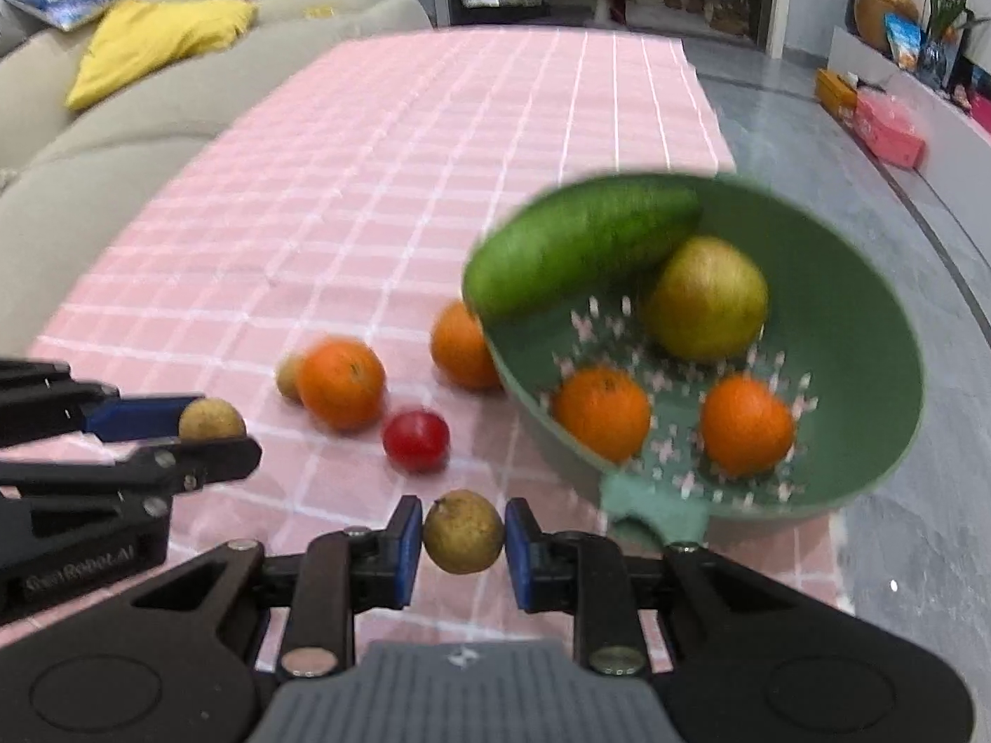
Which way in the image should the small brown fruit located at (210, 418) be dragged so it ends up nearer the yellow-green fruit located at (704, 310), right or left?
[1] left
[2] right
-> 2
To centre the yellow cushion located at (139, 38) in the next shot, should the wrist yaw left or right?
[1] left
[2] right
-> 1
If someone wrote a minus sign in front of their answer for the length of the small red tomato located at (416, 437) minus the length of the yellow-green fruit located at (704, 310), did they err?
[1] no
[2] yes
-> 1
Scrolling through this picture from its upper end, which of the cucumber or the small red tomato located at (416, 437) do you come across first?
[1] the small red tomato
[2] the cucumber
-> 2
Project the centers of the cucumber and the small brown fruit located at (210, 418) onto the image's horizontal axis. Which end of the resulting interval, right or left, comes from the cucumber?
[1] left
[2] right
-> 2
